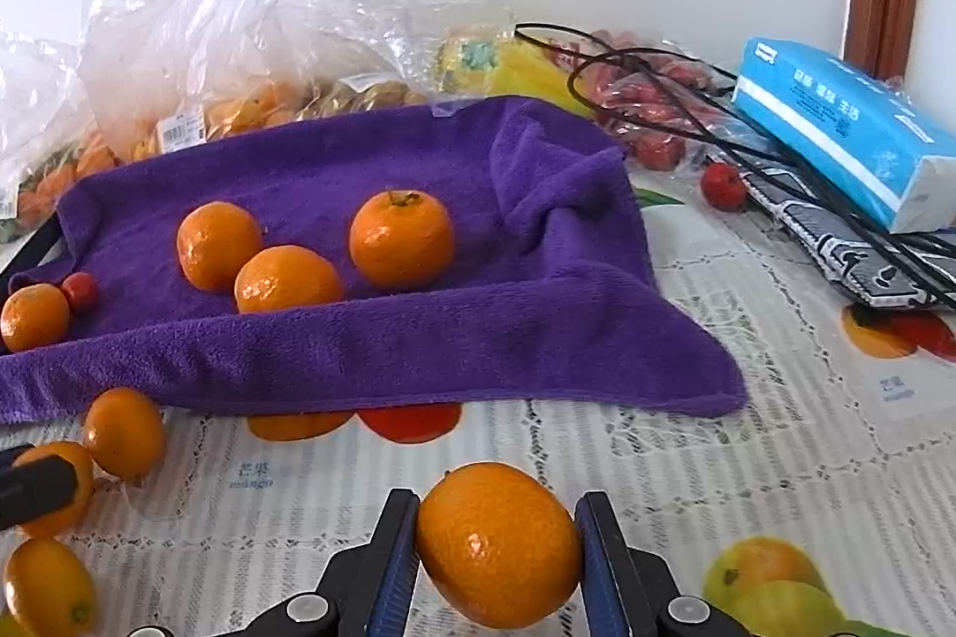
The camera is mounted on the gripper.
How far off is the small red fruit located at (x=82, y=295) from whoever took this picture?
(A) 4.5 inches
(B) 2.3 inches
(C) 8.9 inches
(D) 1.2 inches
(C)
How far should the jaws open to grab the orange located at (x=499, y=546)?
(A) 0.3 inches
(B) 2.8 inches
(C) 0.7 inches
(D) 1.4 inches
(D)
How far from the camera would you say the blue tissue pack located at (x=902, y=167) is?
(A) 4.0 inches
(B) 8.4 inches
(B)
